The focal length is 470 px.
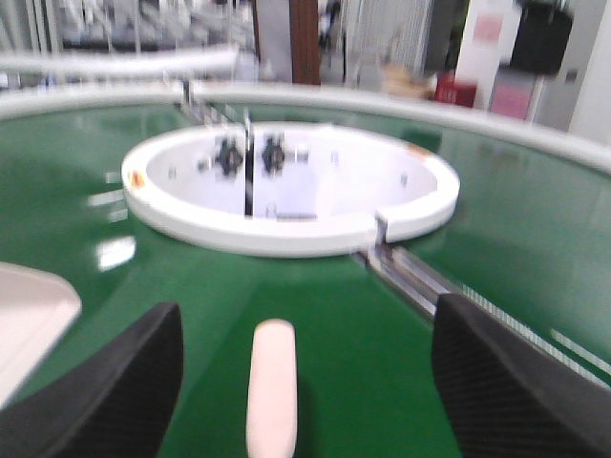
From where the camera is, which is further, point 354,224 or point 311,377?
point 354,224

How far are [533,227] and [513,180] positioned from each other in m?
0.262

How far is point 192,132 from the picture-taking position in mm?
1059

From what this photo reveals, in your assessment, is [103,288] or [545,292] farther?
[545,292]

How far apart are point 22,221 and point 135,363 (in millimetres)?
731

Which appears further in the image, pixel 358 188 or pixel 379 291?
pixel 358 188

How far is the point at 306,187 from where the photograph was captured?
1.213 meters

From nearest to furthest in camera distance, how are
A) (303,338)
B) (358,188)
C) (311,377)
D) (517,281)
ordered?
(311,377) → (303,338) → (517,281) → (358,188)

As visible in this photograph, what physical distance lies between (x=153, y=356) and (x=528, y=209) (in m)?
0.953

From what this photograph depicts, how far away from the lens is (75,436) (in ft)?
0.237

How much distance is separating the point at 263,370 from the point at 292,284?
224 millimetres

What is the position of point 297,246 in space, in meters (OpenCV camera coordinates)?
(-0.012, 0.049, 0.668)

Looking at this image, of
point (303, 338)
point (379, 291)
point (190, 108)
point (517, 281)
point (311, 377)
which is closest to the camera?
point (311, 377)

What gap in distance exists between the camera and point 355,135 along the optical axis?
3.842 ft

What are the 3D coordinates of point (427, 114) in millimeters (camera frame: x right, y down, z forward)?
(408, -327, 1594)

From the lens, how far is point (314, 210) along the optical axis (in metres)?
1.221

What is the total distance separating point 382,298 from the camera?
1.976 feet

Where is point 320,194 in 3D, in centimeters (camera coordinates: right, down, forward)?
(3.7, -4.6, 120.9)

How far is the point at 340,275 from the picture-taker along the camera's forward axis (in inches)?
25.45

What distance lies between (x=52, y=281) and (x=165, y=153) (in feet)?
1.560

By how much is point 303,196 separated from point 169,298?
0.688m

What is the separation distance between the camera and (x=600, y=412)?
75mm

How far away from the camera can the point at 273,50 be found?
88.25 inches
